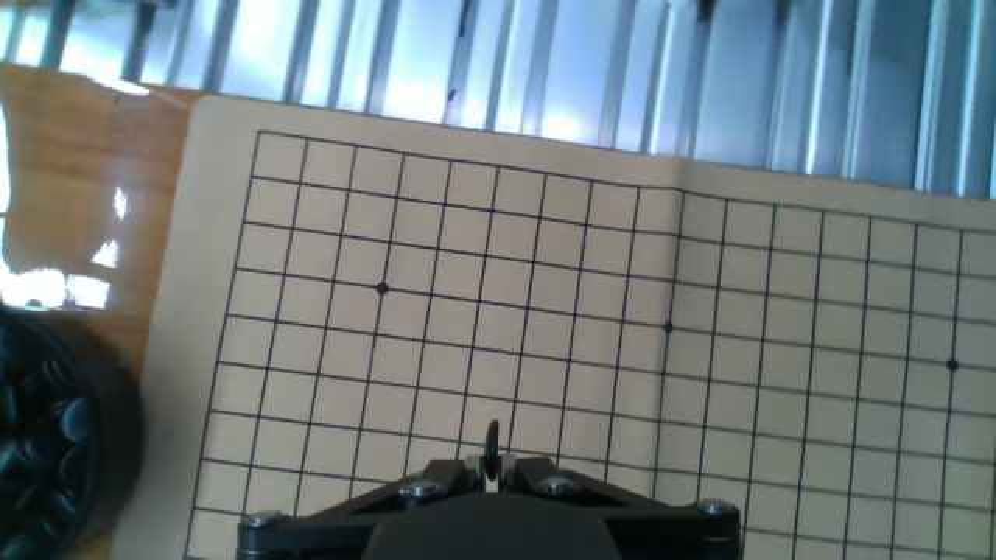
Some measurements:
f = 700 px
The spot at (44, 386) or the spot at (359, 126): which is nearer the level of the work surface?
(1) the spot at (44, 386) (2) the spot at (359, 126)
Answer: 2
